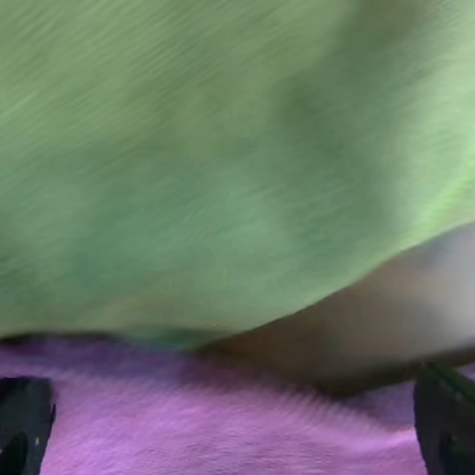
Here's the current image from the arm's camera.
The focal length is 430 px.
Operator: In the wrist camera, up or down from the end effector centerline, how far is the purple cloth at (x=169, y=414), in centimetres?
Robot: down by 2.1
Operator: Where is the light green cloth at (x=137, y=168) left-right relative to the gripper fingers, and how far, in centimetres?
Robot: left by 1.6
Operator: How much do the fingers need to go left or right to get in line with the purple cloth at (x=169, y=414), in centimetres?
Robot: left by 1.5
Operator: Is moving up or moving down in the wrist cam view what aims the gripper at the light green cloth at (x=137, y=168)?
Robot: up
Operator: Along the approach vector, what's the offset from the TCP to the purple cloth at (x=169, y=414), in centimetres? Digits only.
Robot: 1.5
